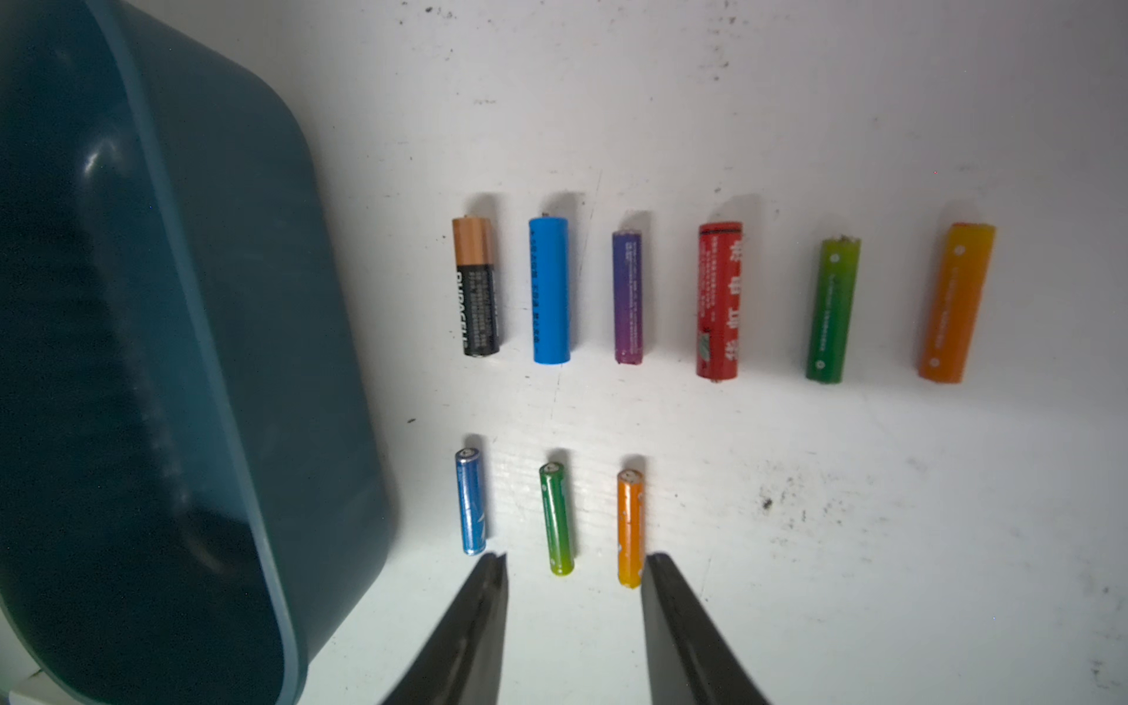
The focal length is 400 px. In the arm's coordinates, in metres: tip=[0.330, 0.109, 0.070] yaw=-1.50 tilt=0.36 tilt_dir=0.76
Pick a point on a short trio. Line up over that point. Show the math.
Short trio: pixel (556, 518)
Spot straight below the gripper: (604, 456)
Error right in the image: about -0.018 m
Error up in the image: about -0.024 m
Image right, in the arm's axes = (cos(yaw), sin(yaw)) = (cos(-1.50), sin(-1.50)) = (0.071, -0.997)
Image up, in the arm's axes = (-sin(yaw), cos(yaw)) = (0.997, 0.071)
Move = error right * image right + error up * image up = -0.018 * (0.071, -0.997) + (-0.024) * (0.997, 0.071) = (-0.025, 0.016) m
Goal = tip + move = (0.330, 0.109) + (-0.025, 0.016) = (0.305, 0.125) m
Distance to move = sqrt((-0.025)^2 + 0.016^2) = 0.030 m
Lined up before the move (within 0.02 m)? 0.030 >= 0.02, so no
